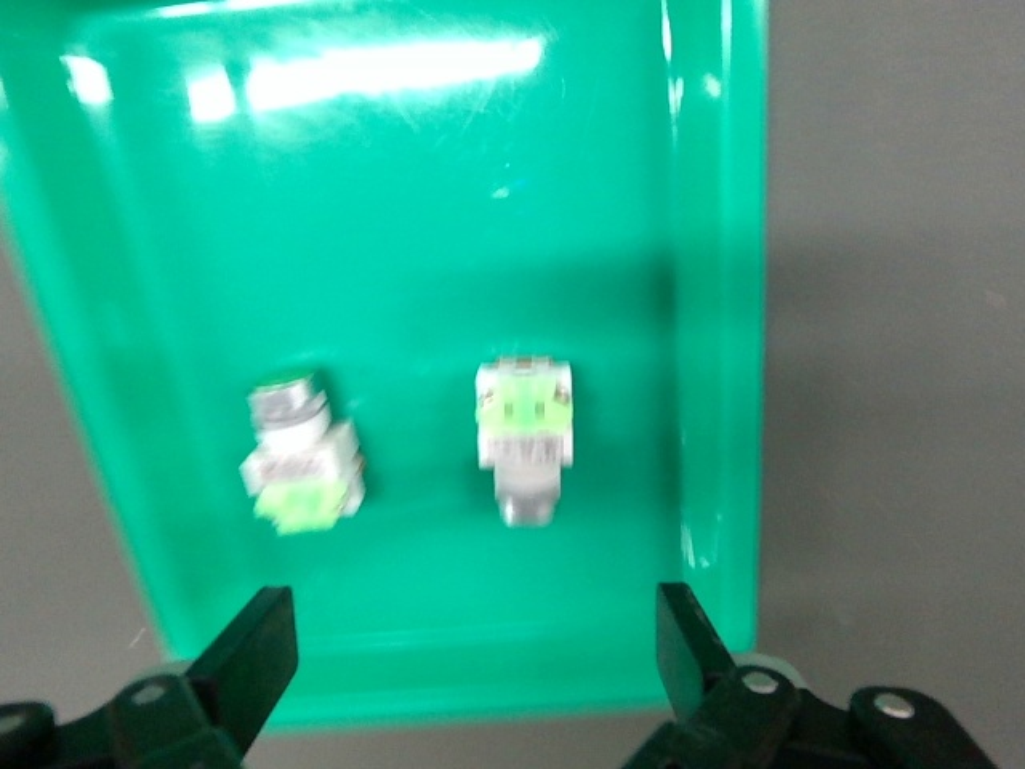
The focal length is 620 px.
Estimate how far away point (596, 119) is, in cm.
22.8
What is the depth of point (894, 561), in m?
0.291
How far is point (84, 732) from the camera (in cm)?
10.2
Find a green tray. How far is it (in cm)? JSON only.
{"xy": [393, 196], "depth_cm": 23.9}
